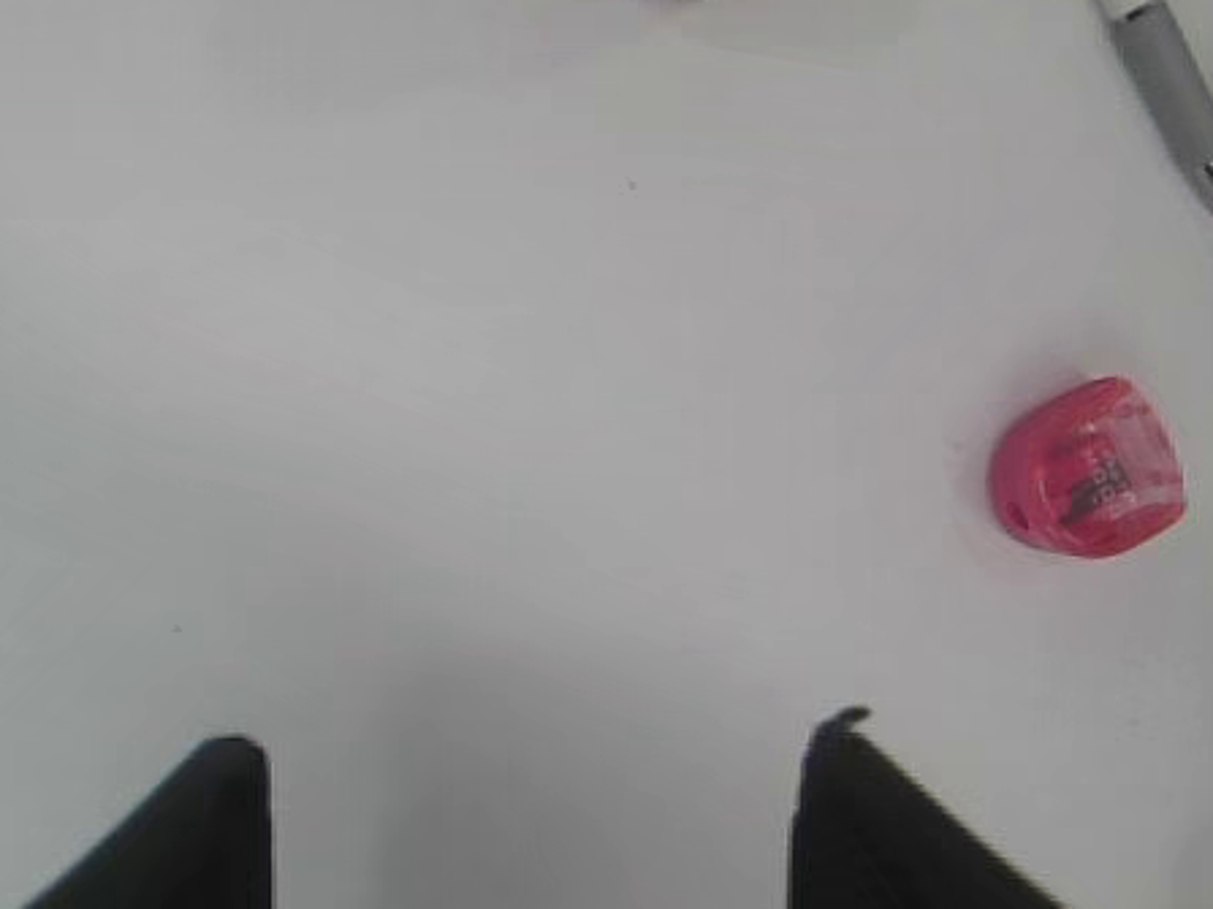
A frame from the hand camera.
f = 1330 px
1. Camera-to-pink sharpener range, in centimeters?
Close to 31.0 cm.
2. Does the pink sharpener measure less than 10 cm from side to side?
Yes
